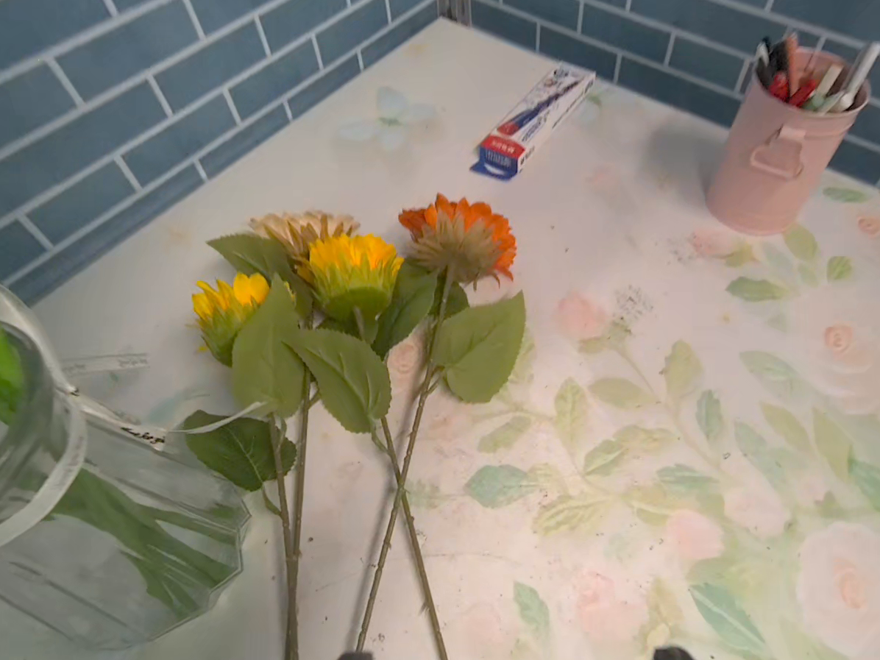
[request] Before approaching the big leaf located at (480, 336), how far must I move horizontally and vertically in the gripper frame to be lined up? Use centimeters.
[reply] Aligning the claw with the big leaf located at (480, 336) in the end effector's frame takes 2.5 centimeters to the left and 6.5 centimeters down.
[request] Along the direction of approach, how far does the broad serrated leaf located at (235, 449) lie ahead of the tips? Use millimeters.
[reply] It's 206 millimeters.
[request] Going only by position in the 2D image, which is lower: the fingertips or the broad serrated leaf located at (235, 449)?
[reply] In the 2D image, the fingertips appear lower than the broad serrated leaf located at (235, 449).
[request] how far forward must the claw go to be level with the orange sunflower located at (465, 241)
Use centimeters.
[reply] About 32.8 centimeters along the axis.
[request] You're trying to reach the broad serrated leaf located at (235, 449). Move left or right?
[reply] From what I can see, left.
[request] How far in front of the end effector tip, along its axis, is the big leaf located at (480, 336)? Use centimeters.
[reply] Looks like 30.1 centimeters.
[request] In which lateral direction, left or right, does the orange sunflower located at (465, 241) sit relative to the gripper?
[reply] Left, as far as I can tell.
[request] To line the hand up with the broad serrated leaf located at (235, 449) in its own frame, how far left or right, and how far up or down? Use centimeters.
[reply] Move the gripper 18.0 centimeters to the left and 9.9 centimeters down.
